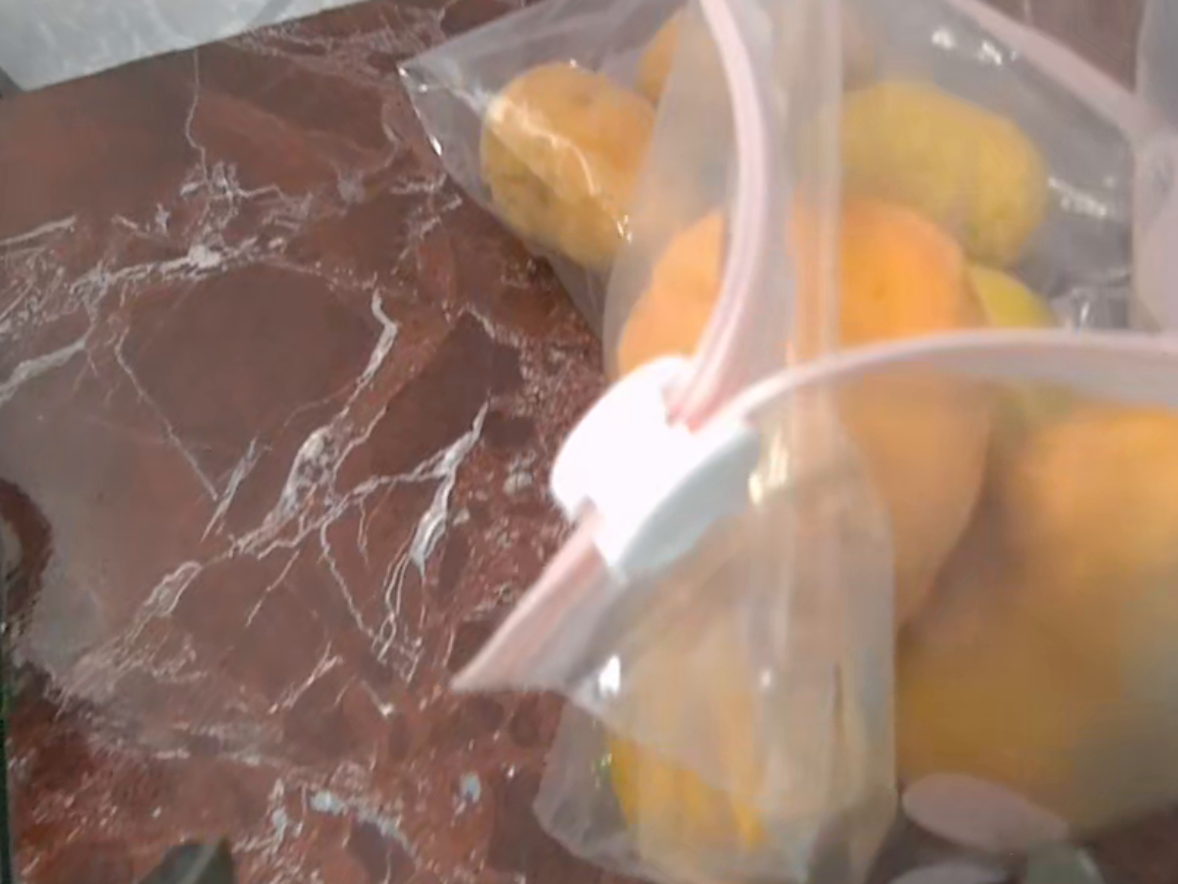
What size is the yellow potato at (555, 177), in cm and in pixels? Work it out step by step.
Physical size ≈ 5.8 cm
Endpoints: (539, 246), (581, 67)
Apparent size = √((581 − 539)² + (246 − 67)²) = 184 px
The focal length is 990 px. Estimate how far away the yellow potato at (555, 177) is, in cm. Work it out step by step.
Depth = focal length × physical size ÷ apparent size = 990 × 5.8 ÷ 184 = 31.2 cm
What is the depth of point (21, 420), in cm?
31.6
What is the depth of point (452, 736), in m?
0.251
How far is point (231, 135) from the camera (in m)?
0.404
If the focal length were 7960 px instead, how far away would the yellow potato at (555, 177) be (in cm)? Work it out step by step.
Depth = focal length × physical size ÷ apparent size = 7960 × 5.8 ÷ 184 = 250.9 cm
